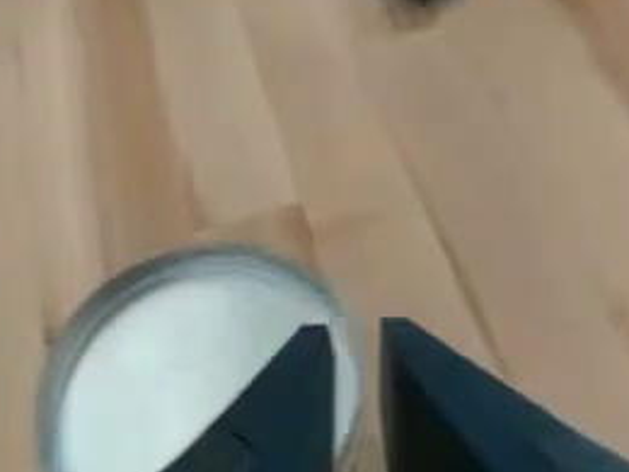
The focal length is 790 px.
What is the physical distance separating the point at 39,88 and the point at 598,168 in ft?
0.81

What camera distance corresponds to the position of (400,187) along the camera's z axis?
305 millimetres

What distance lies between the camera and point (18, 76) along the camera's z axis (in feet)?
1.20

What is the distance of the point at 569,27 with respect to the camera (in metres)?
0.35

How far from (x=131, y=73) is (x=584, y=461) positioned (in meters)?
0.33

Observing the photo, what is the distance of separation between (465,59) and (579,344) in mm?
141

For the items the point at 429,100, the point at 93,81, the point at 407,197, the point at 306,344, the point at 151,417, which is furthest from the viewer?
the point at 93,81

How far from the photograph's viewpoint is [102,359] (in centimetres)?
16.4

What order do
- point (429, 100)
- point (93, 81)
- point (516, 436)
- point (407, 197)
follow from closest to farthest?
point (516, 436), point (407, 197), point (429, 100), point (93, 81)

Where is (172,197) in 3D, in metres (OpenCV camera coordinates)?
(-0.057, -0.016, 0.314)

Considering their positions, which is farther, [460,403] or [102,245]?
[102,245]

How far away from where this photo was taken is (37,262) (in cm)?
30.2

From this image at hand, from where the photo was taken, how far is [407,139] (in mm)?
319

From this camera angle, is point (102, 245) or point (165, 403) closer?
point (165, 403)

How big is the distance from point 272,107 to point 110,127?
0.07 metres

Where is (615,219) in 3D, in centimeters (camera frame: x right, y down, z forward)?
(10.8, -0.6, 28.7)

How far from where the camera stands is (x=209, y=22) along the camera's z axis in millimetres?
375

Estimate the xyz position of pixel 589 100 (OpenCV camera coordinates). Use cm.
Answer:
(11.1, -5.5, 32.2)

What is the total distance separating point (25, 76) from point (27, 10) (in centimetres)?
5.1

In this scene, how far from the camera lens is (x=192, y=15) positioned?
0.38 metres

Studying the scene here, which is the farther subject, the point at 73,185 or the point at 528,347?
the point at 73,185

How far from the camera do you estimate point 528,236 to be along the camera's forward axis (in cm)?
28.6

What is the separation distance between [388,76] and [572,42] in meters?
0.08
